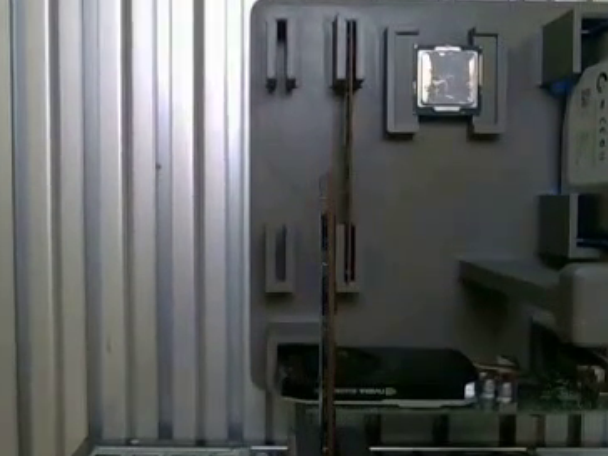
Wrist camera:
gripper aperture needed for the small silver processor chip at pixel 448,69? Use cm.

3.4 cm

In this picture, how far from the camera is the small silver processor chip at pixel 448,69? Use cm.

34.7 cm

